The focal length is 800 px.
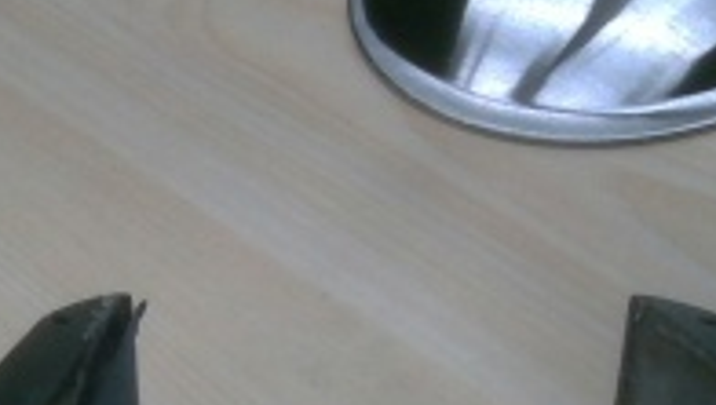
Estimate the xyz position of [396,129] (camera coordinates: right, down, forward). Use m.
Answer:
(0.010, -0.019, 0.220)

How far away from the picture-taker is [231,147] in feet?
0.750

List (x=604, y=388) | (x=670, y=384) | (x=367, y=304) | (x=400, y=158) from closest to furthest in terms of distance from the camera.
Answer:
(x=670, y=384), (x=604, y=388), (x=367, y=304), (x=400, y=158)

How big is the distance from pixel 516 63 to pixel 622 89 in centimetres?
2.8

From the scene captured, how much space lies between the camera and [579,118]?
0.667 feet

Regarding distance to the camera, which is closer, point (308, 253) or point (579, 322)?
point (579, 322)

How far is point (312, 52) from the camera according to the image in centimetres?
24.7

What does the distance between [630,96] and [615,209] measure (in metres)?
0.032

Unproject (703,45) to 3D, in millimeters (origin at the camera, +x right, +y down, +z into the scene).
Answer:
(85, -38, 208)

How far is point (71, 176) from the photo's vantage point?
236mm

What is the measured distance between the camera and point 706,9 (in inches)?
8.48

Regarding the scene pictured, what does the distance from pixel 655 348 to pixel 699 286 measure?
87 mm

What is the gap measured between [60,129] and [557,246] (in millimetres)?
158

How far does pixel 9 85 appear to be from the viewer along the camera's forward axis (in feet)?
0.889

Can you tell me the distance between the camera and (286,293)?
0.192 meters

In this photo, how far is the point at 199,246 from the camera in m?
0.208

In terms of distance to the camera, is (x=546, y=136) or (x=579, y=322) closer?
(x=579, y=322)

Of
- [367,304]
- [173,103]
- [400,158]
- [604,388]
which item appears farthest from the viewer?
[173,103]

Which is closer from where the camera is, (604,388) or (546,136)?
(604,388)

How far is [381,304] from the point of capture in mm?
185

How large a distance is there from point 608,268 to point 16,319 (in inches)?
5.89

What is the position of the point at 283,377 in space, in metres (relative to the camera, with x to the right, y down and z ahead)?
(-0.017, 0.040, 0.178)
